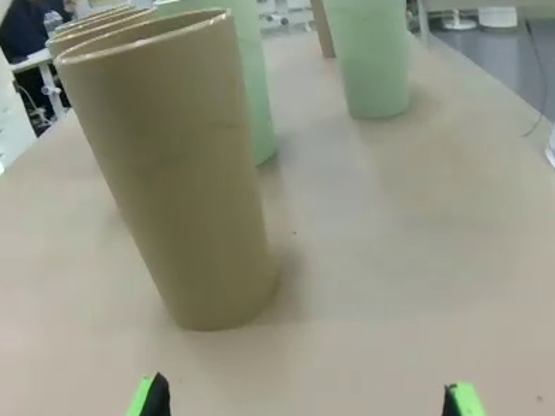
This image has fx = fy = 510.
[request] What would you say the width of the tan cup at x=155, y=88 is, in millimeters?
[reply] About 71 mm.
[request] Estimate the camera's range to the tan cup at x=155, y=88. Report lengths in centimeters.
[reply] Its depth is about 20 cm.
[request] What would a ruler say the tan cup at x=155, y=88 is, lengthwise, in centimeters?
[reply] Approximately 17 cm.
